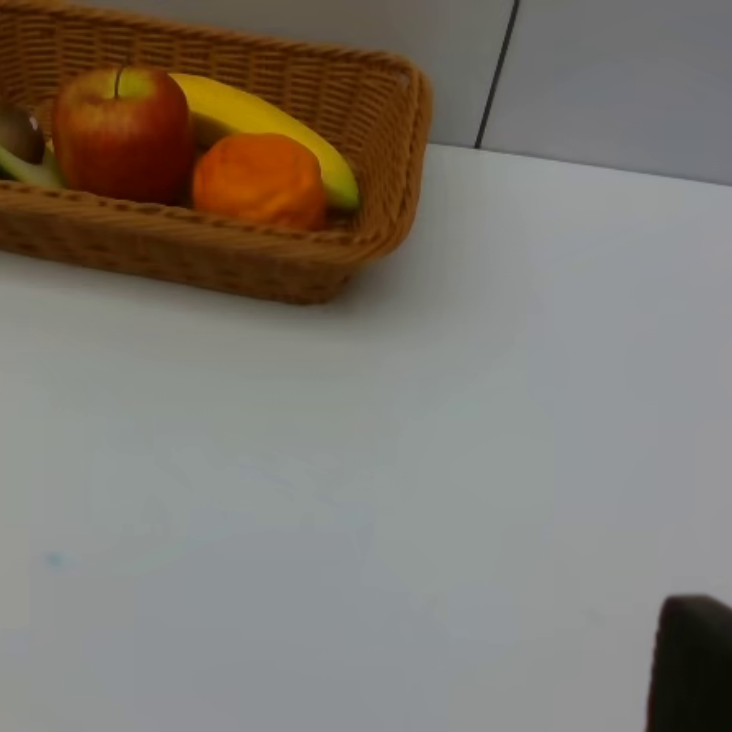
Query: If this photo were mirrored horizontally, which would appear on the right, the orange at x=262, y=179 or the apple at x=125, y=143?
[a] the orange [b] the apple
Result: b
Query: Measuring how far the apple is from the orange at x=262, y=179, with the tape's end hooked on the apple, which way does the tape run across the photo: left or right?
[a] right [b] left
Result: a
